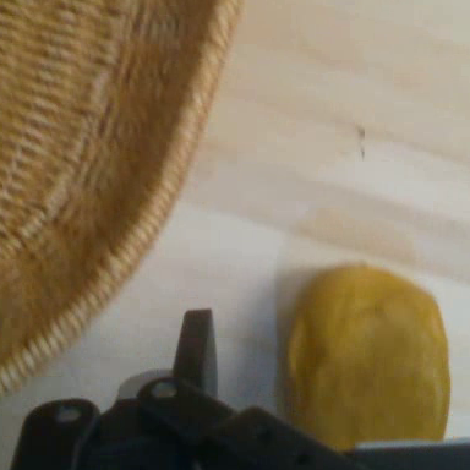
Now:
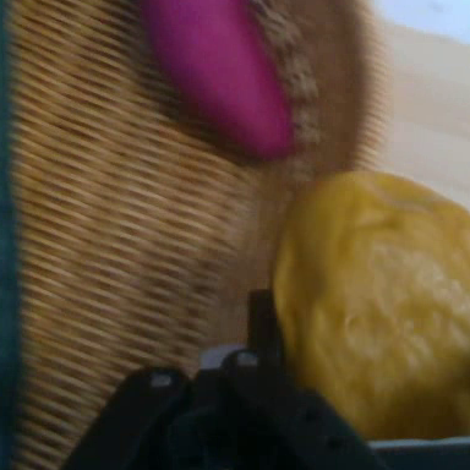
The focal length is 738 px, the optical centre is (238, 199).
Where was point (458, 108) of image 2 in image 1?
out of view
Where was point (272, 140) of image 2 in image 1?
out of view
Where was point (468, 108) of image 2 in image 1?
out of view
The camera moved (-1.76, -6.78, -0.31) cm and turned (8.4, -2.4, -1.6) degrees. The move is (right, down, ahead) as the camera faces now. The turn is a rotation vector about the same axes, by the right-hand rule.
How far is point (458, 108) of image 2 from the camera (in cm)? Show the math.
Match in image 1: out of view, so can't triangulate
Estimated depth ≈ 33.9 cm
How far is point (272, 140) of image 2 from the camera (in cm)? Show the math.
Match in image 1: out of view, so can't triangulate
Estimated depth ≈ 31.3 cm
